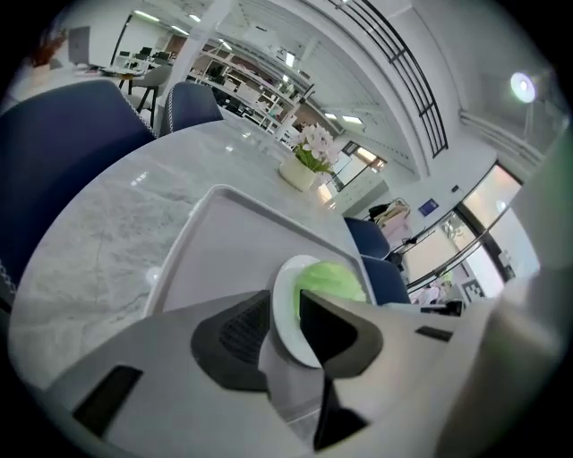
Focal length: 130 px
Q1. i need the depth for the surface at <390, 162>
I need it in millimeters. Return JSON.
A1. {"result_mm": 3438}

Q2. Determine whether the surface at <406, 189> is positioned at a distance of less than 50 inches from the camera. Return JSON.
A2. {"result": false}

